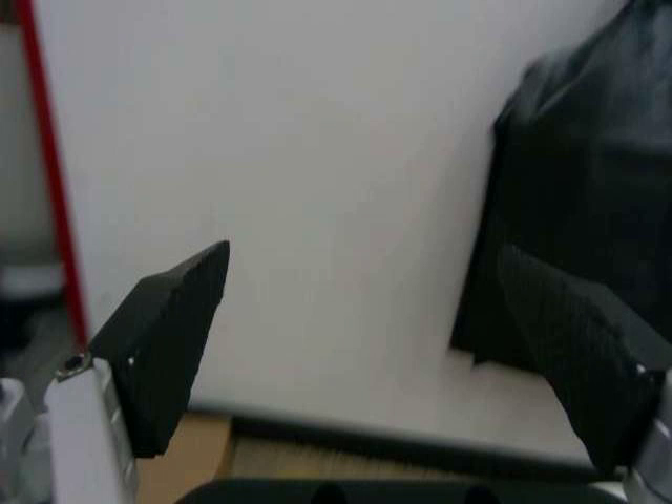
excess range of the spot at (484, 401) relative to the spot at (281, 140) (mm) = 107
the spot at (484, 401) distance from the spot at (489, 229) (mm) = 261
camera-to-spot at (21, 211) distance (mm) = 747
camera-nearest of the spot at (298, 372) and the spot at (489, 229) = spot at (489, 229)
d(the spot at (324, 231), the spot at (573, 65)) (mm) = 333
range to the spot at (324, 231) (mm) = 507
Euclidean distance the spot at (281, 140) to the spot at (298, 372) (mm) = 299
